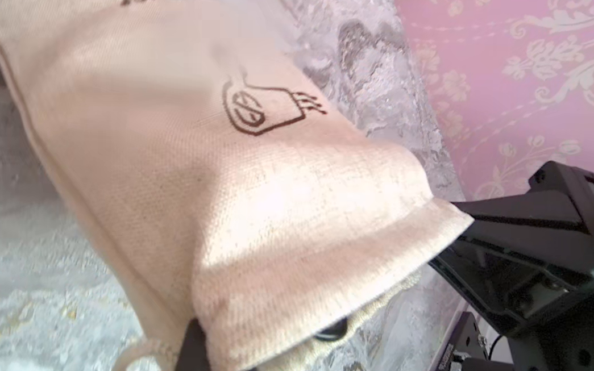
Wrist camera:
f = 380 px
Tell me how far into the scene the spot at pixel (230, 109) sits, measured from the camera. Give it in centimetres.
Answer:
Its depth is about 15.5 cm.
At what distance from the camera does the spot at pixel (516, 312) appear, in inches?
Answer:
Maybe 9.3 in.
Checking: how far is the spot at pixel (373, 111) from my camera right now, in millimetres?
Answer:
The camera is 512 mm from the spot at pixel (373, 111).
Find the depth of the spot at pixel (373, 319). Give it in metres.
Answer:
Close to 0.424 m.
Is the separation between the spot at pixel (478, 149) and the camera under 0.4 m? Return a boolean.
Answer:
false
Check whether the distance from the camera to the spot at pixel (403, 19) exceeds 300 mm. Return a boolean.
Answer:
true
